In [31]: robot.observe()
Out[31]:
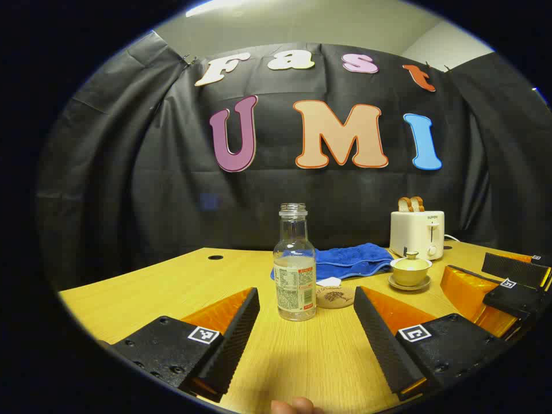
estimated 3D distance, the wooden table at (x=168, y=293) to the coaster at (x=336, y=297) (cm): 36.3
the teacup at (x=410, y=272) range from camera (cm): 25.4
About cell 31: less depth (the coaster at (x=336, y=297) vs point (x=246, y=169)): coaster at (x=336, y=297)
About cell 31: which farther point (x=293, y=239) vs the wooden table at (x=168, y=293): wooden table at (x=168, y=293)
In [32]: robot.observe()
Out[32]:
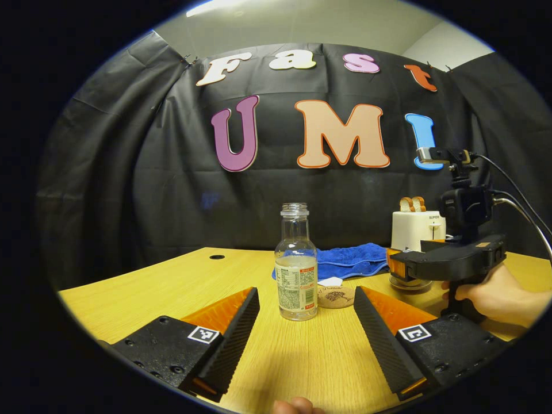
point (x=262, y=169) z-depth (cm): 67.9
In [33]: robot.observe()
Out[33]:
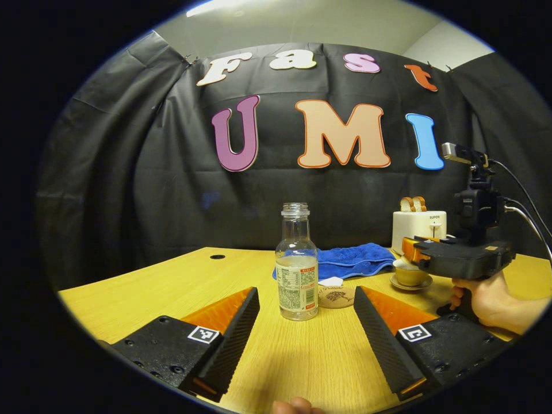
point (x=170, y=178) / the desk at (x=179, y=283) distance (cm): 53.7
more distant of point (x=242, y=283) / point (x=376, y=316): point (x=242, y=283)
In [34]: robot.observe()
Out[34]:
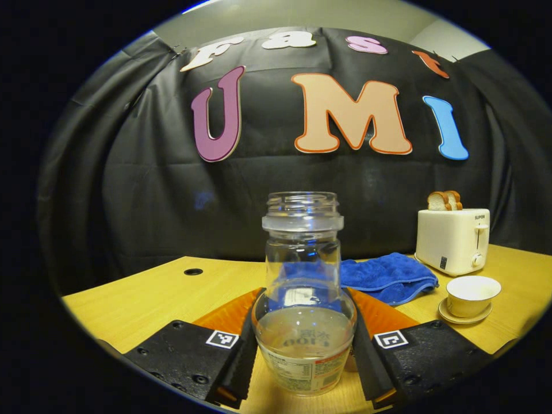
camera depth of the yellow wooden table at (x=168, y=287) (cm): 34.8
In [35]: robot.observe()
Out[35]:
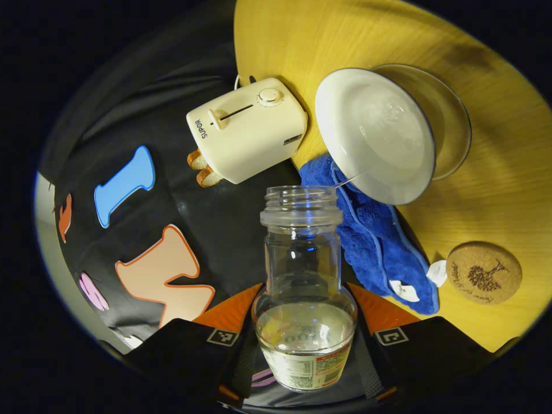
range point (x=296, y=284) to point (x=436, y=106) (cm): 16.0
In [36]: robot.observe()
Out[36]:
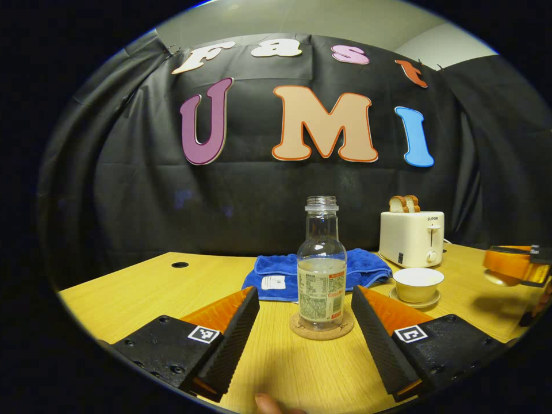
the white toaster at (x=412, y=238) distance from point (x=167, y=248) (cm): 79.7
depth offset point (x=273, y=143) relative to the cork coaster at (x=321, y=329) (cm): 35.2
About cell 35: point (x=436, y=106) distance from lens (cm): 7.0
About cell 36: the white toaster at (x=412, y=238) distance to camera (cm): 33.5
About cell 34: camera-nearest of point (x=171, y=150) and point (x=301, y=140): point (x=301, y=140)
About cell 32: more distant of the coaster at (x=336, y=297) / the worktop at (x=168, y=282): worktop
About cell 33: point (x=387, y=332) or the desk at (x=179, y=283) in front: point (x=387, y=332)
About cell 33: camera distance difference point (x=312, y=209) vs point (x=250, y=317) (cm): 53.8
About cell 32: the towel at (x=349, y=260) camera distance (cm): 44.5
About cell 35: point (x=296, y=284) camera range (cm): 8.6
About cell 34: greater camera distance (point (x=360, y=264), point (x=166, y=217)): point (x=166, y=217)
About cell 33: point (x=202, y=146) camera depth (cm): 73.2
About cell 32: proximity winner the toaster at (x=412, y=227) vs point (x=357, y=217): toaster at (x=412, y=227)
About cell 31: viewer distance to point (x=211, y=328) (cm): 8.1
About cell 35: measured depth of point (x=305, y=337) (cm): 7.0
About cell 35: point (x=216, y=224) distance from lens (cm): 41.5
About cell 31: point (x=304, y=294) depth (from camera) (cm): 23.1
